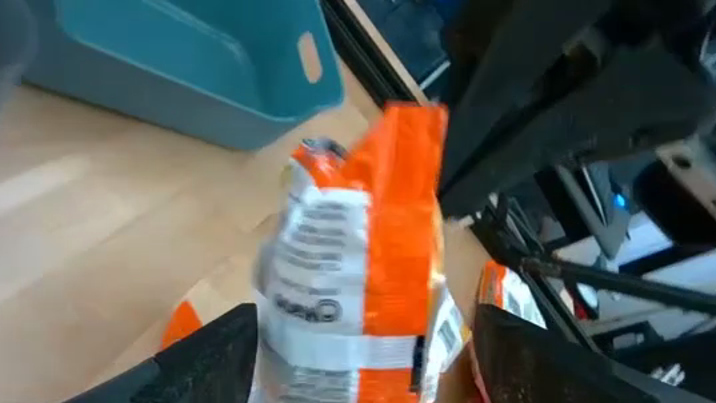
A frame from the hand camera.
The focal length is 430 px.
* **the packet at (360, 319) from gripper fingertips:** 1.3 centimeters
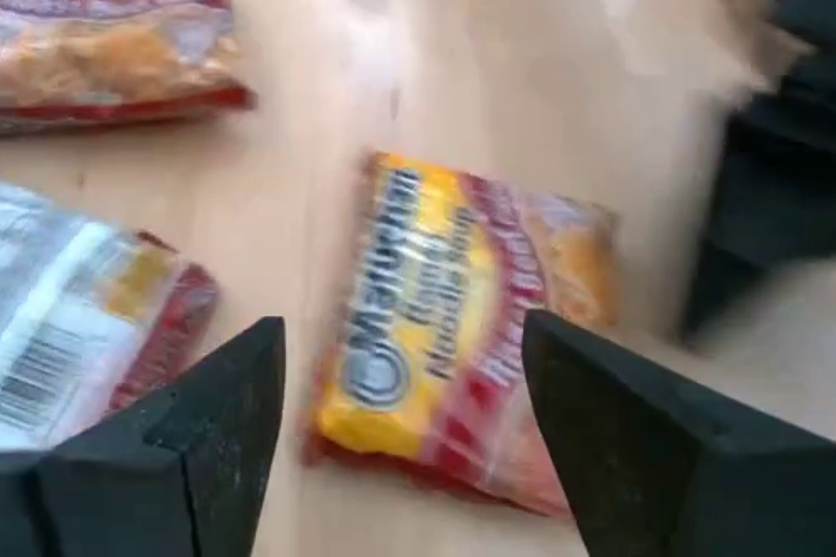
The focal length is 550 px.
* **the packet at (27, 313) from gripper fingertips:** 11.5 centimeters
